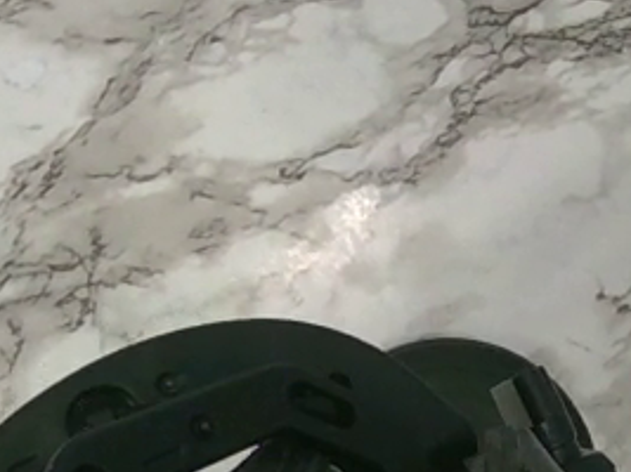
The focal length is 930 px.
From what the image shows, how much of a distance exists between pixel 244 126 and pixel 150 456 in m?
0.236

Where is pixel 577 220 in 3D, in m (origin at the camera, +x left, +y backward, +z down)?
(-0.101, -0.350, -0.006)

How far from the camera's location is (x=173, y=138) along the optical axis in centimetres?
35.4

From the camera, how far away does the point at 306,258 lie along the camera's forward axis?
13.72 inches

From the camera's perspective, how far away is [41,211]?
0.350 metres

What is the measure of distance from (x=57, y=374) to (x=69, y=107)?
0.316ft

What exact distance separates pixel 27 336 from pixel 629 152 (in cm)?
23.5

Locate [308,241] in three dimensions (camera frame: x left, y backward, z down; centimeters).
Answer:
(0.2, -34.9, 0.3)

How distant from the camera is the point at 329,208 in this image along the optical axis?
35.1 cm

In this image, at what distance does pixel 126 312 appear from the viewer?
0.346 m

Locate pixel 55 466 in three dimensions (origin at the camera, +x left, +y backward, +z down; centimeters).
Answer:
(3.4, -12.7, 3.1)

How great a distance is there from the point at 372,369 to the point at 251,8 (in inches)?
9.36

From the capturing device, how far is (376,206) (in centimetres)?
35.1

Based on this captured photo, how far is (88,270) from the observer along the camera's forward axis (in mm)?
348

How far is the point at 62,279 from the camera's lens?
0.347 meters

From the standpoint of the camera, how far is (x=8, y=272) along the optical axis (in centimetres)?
34.8

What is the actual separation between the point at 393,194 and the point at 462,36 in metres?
0.067

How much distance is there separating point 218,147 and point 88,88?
0.166 feet
